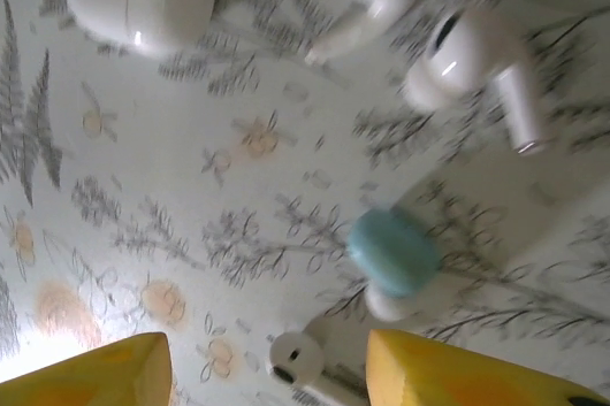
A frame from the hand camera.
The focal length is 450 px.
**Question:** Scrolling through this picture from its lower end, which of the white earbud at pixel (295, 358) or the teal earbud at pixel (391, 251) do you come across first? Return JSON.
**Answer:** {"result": "the white earbud"}

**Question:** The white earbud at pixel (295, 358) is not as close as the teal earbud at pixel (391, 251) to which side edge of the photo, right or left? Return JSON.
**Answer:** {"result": "right"}

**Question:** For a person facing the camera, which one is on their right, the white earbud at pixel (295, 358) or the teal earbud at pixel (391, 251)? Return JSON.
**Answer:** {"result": "the white earbud"}

